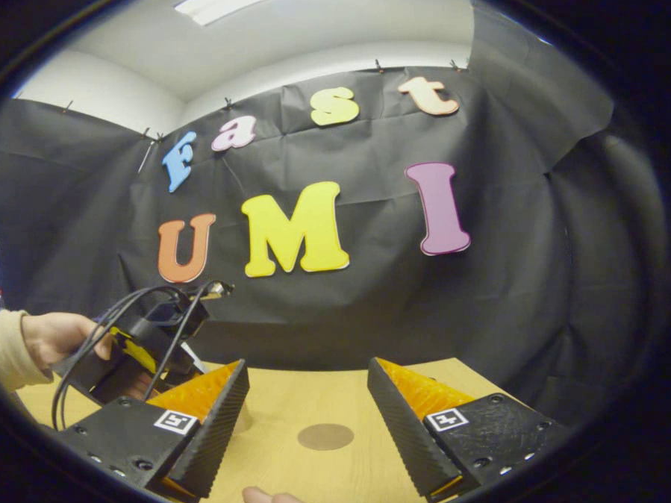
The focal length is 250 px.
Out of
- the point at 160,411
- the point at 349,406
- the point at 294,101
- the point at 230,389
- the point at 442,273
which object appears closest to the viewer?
the point at 160,411

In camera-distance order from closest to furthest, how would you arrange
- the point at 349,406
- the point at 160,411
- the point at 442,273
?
the point at 160,411 < the point at 349,406 < the point at 442,273

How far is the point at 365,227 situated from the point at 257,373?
58.7 cm

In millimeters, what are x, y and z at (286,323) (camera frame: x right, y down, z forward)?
(-137, 237, 650)

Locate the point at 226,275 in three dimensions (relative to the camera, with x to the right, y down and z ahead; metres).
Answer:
(-0.346, 0.088, 0.700)

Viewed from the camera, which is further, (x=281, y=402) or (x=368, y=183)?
(x=368, y=183)

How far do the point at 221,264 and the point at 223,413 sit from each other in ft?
2.332

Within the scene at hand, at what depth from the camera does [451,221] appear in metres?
0.605

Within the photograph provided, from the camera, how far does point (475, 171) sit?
0.610 m

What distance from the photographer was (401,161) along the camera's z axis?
2.266 feet

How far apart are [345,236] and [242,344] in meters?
0.501

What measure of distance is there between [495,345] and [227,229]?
0.961 m

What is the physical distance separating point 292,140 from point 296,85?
464 millimetres

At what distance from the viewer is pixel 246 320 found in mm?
666

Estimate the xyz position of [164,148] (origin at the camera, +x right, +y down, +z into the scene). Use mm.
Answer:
(-926, -670, 951)

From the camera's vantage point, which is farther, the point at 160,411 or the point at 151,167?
the point at 151,167

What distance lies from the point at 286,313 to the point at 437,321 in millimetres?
429

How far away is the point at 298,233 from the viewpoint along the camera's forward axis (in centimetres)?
69.9

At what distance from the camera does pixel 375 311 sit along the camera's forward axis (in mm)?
623

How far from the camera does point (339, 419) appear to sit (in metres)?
0.384

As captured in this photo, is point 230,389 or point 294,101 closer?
point 230,389

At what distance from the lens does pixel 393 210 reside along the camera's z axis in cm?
65.4

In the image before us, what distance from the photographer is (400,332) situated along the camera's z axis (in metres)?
0.610
